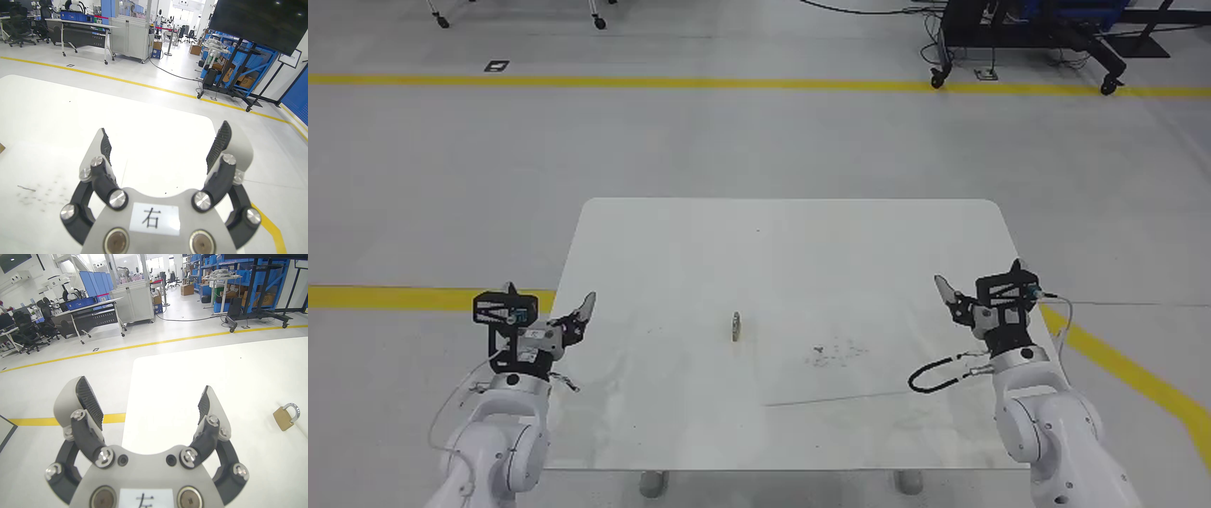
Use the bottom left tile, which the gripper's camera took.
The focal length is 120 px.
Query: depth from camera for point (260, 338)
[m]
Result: About 1.66 meters.
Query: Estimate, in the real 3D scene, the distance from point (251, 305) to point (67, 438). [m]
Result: About 3.19 meters.
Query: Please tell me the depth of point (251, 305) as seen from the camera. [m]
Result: About 2.05 meters.
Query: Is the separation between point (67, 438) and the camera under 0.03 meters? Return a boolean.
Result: False
